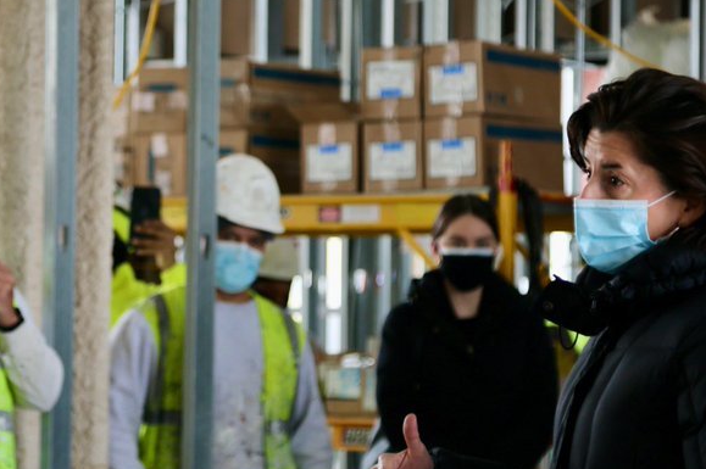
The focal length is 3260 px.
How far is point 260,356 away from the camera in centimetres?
1086

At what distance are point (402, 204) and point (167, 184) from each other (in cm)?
164

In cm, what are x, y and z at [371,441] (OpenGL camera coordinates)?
(7, -84, -1319)

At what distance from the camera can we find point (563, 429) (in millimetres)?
5115

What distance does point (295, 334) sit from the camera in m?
11.1

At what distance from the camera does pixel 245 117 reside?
14452mm

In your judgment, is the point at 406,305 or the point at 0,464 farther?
the point at 406,305

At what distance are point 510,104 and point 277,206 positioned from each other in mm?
2749

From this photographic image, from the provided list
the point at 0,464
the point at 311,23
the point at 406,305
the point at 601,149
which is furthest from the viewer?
the point at 311,23

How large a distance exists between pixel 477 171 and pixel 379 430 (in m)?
2.32

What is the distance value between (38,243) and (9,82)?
49cm

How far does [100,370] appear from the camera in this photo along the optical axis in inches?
396

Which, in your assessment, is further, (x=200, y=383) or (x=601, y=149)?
(x=200, y=383)

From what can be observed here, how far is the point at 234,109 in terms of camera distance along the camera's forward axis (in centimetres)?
1444

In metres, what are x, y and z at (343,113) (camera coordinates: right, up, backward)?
(-0.04, 0.53, -14.34)

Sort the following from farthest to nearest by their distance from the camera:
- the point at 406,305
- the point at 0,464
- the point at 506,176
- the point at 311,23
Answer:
the point at 311,23 → the point at 506,176 → the point at 406,305 → the point at 0,464

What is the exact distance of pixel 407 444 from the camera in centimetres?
530

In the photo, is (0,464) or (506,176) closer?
(0,464)

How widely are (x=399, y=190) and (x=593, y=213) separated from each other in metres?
8.70

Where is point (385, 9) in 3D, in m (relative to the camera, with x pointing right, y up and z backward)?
(0.18, 1.26, -18.25)

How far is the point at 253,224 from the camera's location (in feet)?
36.3

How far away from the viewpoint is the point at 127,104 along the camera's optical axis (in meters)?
15.4

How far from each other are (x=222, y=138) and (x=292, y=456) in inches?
148
